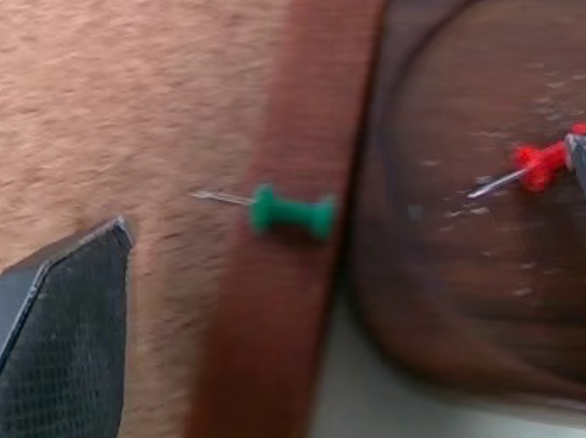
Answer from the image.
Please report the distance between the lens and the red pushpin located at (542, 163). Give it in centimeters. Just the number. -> 11.9
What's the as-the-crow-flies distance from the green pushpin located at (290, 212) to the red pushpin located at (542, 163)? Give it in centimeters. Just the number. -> 4.5
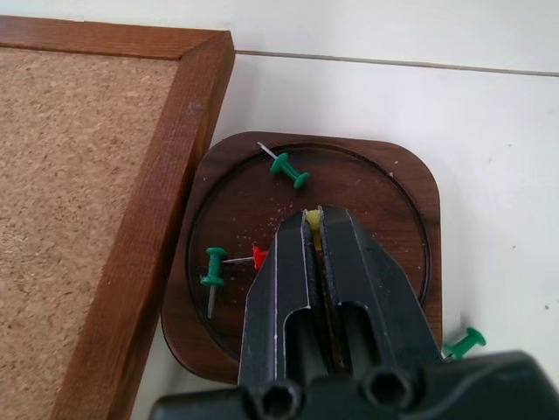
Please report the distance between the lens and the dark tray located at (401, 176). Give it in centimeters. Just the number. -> 13.3
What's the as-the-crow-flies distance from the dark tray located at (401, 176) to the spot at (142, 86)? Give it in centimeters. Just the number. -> 11.8
